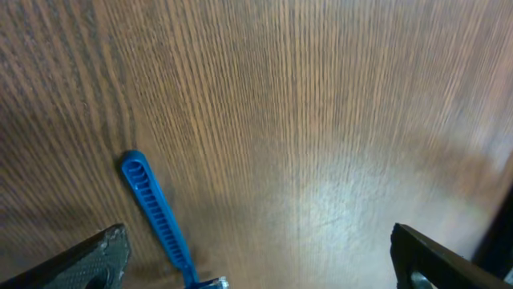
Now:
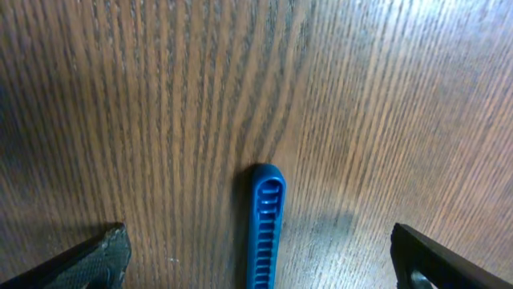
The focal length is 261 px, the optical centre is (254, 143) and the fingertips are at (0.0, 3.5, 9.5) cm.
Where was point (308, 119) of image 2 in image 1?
[149, 112]
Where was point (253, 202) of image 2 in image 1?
[127, 178]
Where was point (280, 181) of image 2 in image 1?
[139, 161]
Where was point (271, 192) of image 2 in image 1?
[135, 170]
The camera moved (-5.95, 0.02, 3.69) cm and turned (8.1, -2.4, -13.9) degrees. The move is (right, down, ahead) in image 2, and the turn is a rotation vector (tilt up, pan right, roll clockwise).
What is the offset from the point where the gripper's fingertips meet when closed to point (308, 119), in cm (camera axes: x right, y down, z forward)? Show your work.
Same point in image 1: (149, 112)
Lens distortion: small
Corrected for the turn = (149, 112) rotated by (-8.1, 2.4, 13.9) degrees = (168, 127)
Shift in x = 168 − 308 = -140 px
Pixels from centre = 168 − 254 = -86 px
Depth = (focal length × move right − pixels from centre × move ahead) ÷ shift = (261 × (-5.95) − (-86) × 3.69) ÷ (-140) = (-1552.95 − (-317.34)) ÷ (-140) = -1235.61 ÷ (-140) = 8.8 cm
Right of the camera = (x − centre x) × depth ÷ focal length = (308 − 254) × 8.8 ÷ 261 = 1.8 cm
Down from the camera = (y − centre y) × depth ÷ focal length = (119 − 143) × 8.8 ÷ 261 = -0.8 cm
Offset = (right, down, depth) − fingertips = (1.8, -0.8, 8.8) − (0.0, 3.5, 9.5) = (1.8, -4.3, -0.7) cm
Between the fingers? no
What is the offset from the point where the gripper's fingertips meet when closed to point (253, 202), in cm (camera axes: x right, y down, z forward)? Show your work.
Same point in image 1: (127, 178)
Lens distortion: small
Corrected for the turn = (127, 178) rotated by (-8.1, 2.4, 13.9) degrees = (129, 184)
Shift in x = 129 − 253 = -124 px
Pixels from centre = 129 − 254 = -125 px
Depth = (focal length × move right − pixels from centre × move ahead) ÷ shift = (261 × (-5.95) − (-125) × 3.69) ÷ (-124) = (-1552.95 − (-461.25)) ÷ (-124) = -1091.7 ÷ (-124) = 8.8 cm
Right of the camera = (x − centre x) × depth ÷ focal length = (253 − 254) × 8.8 ÷ 261 = 0.0 cm
Down from the camera = (y − centre y) × depth ÷ focal length = (202 − 143) × 8.8 ÷ 261 = 2.0 cm
Offset = (right, down, depth) − fingertips = (0.0, 2.0, 8.8) − (0.0, 3.5, 9.5) = (0.0, -1.5, -0.7) cm
Between the fingers? maybe
